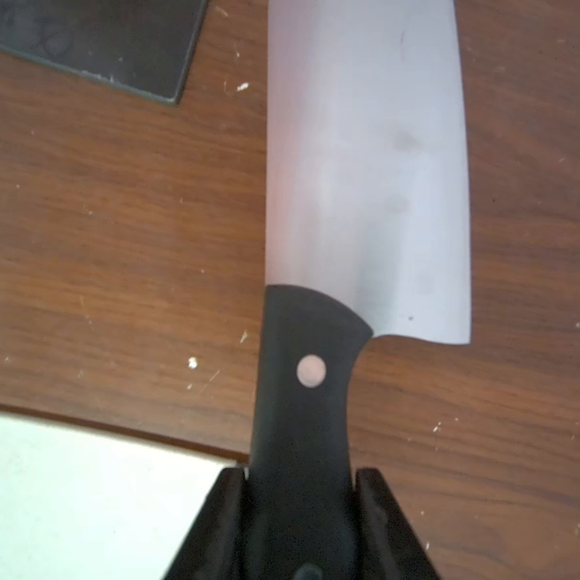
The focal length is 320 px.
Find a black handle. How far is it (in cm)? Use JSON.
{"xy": [302, 536], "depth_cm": 6.7}
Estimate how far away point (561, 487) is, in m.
0.175
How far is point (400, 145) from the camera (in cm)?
15.2
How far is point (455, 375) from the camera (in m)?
0.174
